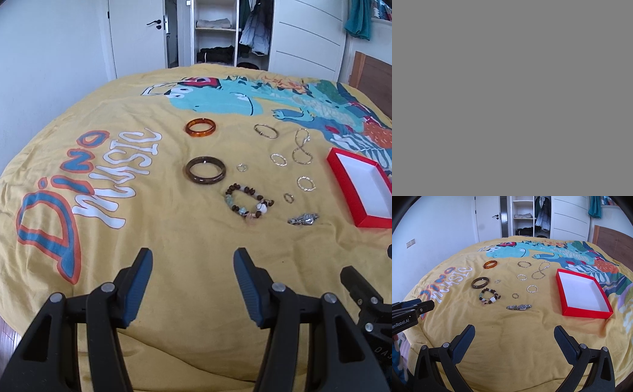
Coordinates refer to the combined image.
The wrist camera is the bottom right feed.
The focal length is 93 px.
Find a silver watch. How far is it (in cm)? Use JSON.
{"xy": [518, 307], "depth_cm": 25.9}
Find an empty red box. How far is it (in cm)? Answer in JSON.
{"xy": [582, 293], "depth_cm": 29.1}
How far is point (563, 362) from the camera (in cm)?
14.3
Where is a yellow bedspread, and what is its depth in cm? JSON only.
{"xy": [512, 331], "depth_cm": 20.7}
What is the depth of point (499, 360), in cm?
16.0
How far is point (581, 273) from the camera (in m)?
0.388
